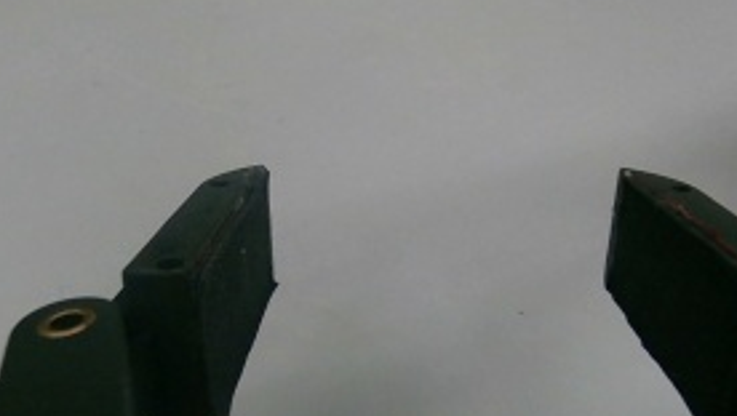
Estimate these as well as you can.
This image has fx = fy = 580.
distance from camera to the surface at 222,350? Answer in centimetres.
8.6 centimetres
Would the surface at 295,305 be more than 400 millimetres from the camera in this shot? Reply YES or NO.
NO
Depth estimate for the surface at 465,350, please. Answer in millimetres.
163 millimetres
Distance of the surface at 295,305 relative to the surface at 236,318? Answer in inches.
3.3 inches
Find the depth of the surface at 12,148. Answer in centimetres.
21.7 centimetres
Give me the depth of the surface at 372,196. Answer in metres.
0.200 metres
